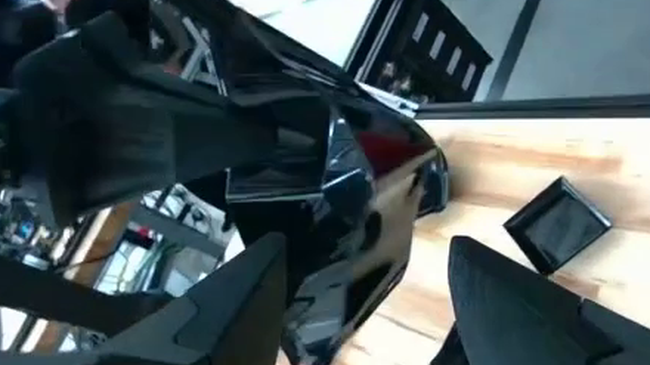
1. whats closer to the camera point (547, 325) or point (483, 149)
point (547, 325)
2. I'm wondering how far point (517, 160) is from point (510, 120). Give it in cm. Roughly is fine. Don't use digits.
five centimetres
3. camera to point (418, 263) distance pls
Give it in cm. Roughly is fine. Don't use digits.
forty-seven centimetres
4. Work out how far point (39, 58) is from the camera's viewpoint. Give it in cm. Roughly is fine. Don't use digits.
fourteen centimetres
